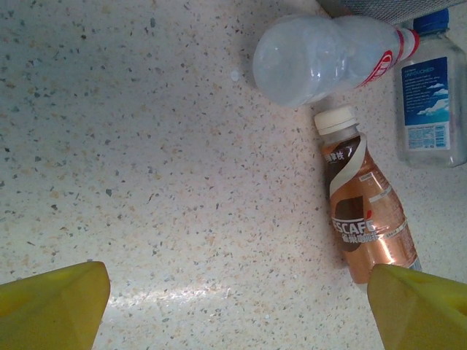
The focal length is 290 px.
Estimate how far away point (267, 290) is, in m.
0.232
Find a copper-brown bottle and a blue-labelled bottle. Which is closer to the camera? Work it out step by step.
Copper-brown bottle: pixel (368, 219), depth ≈ 22.4 cm
Blue-labelled bottle: pixel (432, 78), depth ≈ 28.1 cm
Depths: 22.4 < 28.1
Answer: copper-brown bottle
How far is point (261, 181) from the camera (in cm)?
22.2
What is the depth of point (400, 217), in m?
0.228
